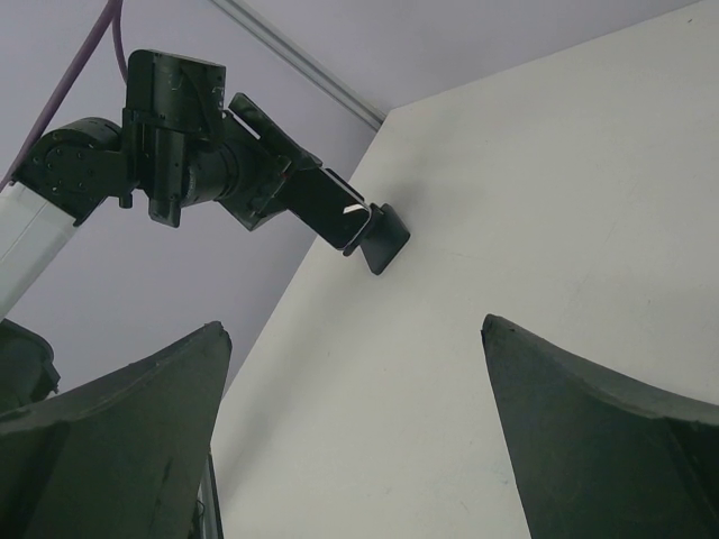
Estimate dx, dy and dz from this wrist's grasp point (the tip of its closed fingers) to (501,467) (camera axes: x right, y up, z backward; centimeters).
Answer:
(9.5, -11.1, -14.1)

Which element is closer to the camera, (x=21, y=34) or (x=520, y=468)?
(x=520, y=468)

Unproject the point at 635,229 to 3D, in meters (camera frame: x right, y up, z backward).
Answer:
(0.188, 0.031, -0.298)

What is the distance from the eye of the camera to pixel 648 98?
1.134ft

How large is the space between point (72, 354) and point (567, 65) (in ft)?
2.89

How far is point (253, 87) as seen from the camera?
810 millimetres

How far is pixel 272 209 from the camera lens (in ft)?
1.67

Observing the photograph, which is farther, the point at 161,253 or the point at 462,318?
the point at 161,253

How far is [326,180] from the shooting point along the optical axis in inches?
21.05

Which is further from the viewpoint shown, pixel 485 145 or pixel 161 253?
pixel 161 253

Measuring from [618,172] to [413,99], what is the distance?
505 mm

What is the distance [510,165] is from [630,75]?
124mm

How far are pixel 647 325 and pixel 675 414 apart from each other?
0.23 m

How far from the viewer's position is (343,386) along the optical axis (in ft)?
1.64

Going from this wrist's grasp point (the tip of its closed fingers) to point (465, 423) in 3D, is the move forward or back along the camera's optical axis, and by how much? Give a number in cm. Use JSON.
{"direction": "forward", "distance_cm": 18.4}

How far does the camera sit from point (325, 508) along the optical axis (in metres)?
0.42

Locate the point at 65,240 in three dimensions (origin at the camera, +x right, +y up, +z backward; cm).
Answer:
(-24.5, 2.9, -36.0)

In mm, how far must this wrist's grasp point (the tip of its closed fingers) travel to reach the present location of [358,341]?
376

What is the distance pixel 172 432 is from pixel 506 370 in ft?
0.30

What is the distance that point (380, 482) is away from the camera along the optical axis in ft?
1.24

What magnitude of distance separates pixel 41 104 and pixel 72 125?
489 millimetres

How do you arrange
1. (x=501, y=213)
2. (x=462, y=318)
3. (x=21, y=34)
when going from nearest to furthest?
(x=462, y=318) < (x=501, y=213) < (x=21, y=34)

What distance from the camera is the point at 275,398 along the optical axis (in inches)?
24.93

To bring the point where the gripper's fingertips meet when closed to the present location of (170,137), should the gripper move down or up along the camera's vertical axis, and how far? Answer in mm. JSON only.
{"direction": "up", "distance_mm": 126}

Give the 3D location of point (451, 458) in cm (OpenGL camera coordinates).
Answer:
(6.8, -13.8, -32.8)

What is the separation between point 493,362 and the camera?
13.8 cm

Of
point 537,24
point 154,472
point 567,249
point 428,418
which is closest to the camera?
point 154,472
